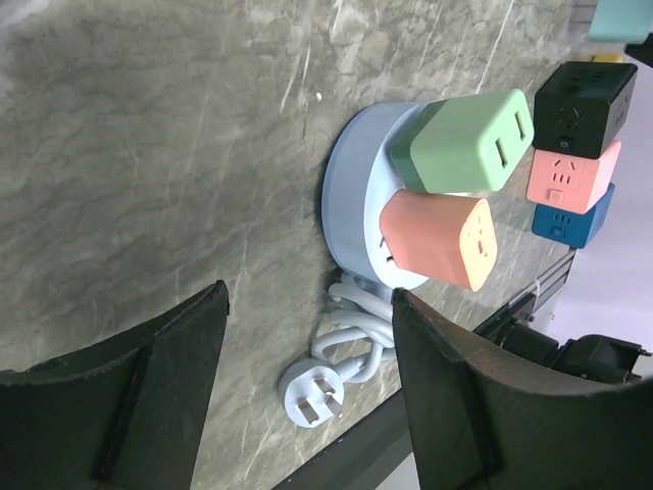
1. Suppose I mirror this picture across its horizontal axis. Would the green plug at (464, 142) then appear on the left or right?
Right.
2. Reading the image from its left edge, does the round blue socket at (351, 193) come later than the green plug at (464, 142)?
No.
